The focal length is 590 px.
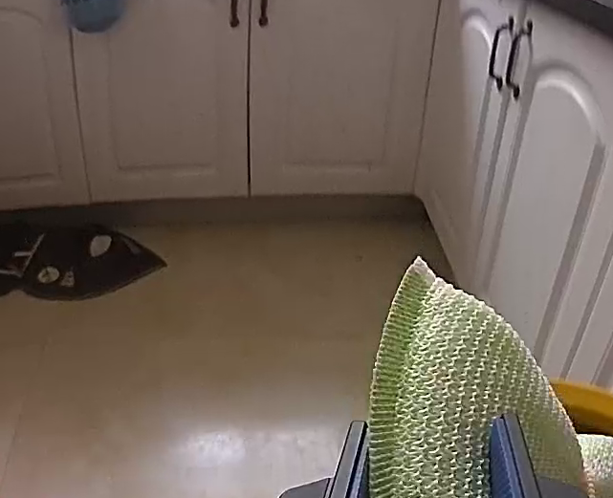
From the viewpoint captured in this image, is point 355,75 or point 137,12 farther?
point 355,75

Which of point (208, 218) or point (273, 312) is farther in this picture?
point (208, 218)

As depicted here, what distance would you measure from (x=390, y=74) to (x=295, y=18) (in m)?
0.255

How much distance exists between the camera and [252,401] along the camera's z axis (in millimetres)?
1048

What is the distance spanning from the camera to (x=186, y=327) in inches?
47.92

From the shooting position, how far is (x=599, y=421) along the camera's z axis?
1.184 ft

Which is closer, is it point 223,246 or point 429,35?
point 429,35

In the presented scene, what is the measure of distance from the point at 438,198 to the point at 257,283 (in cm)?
44.9

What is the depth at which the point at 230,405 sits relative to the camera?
3.412 feet

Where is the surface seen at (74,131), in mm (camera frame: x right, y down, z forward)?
(-567, -285, 1327)

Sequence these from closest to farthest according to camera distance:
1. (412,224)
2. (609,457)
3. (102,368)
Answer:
1. (609,457)
2. (102,368)
3. (412,224)

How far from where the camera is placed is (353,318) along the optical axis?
4.078 ft

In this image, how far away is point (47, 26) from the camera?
3.848 feet

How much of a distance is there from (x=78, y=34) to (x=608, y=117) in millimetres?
1097

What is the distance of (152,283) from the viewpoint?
4.397 ft

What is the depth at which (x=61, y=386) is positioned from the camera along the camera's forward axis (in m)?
1.063

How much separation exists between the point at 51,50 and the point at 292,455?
39.75 inches

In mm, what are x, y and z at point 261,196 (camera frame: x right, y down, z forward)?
(-114, -131, 1474)

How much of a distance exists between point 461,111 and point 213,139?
58.2 cm

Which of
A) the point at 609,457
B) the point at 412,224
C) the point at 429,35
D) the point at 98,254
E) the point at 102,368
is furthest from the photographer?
the point at 412,224

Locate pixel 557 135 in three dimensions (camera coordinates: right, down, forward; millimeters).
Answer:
(325, -157, 720)

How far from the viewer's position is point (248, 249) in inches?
57.10

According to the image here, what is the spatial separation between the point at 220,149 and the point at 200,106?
121mm
